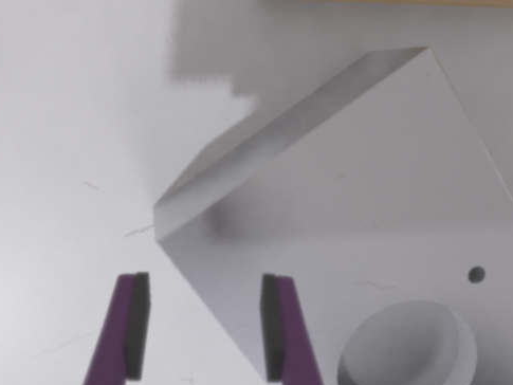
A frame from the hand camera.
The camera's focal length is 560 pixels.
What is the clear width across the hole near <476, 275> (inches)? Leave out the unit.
0.2

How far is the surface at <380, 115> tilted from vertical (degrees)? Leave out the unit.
90

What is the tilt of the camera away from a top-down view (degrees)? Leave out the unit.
17

